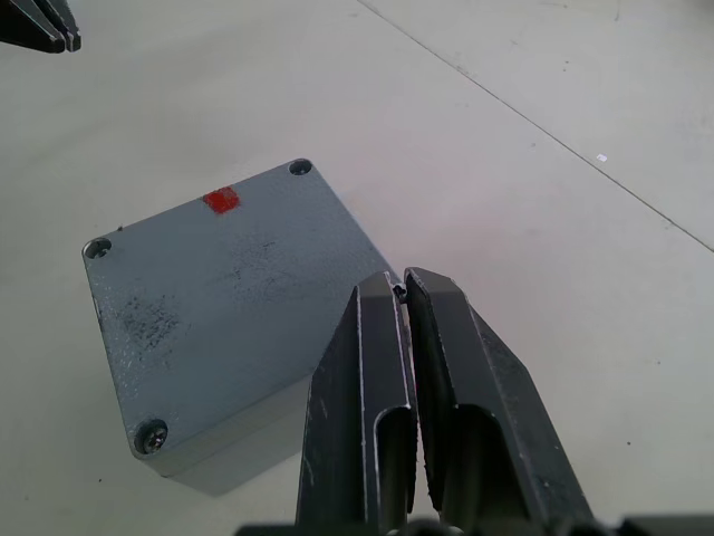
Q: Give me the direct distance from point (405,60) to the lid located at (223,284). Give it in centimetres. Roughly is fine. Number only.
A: 24
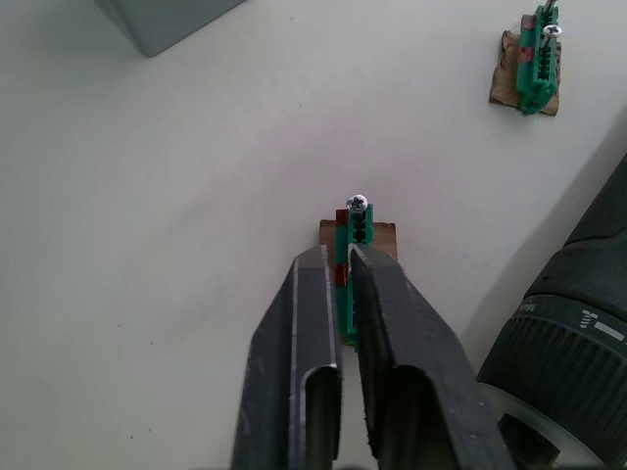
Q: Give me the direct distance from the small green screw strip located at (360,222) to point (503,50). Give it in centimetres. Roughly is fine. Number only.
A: 11
